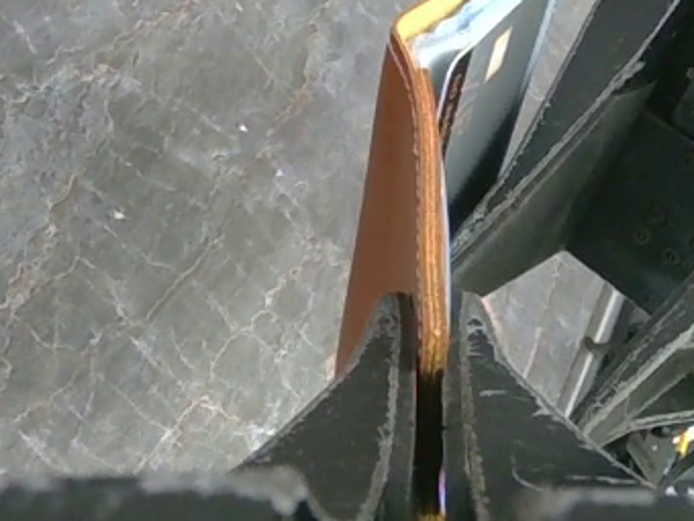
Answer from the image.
Question: Please verify whether the lens is less than 10 inches from point 468,180. Return JSON.
Answer: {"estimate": true}

Question: Point 147,182 — depth? In inches, please. Return JSON.
Answer: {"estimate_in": 12.9}

Question: How far does the camera sit from point 11,84? In inches, please. Return JSON.
Answer: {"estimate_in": 11.9}

Question: Out of point 568,401 and point 107,315, which one is the farther away? Return JSON.
Answer: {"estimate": "point 568,401"}

Question: What's the range from the camera to point 560,5? In inches, please. Return JSON.
Answer: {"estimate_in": 23.4}

Question: What's the distance from my viewpoint to point 52,68? In inches, please. Return JSON.
Answer: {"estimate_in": 12.4}

Question: Now find how far point 52,68 is from point 107,315. In inches, please. Return JSON.
Answer: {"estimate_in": 3.5}

